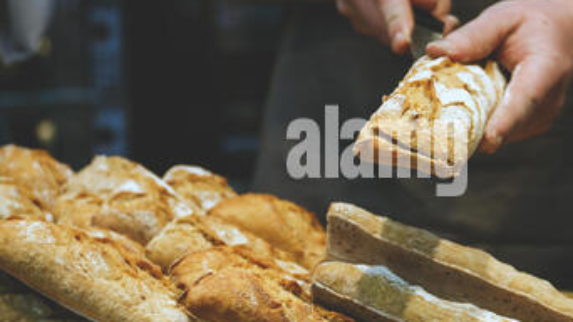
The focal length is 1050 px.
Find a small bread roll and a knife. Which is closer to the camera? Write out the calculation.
Small bread roll: pixel (433, 116), depth: about 77.4 cm
Knife: pixel (424, 32), depth: about 94.7 cm
Compare the depths: 77.4 < 94.7
Answer: small bread roll
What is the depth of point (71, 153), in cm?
122.8
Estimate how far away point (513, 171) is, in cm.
114.5
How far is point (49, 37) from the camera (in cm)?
126.6
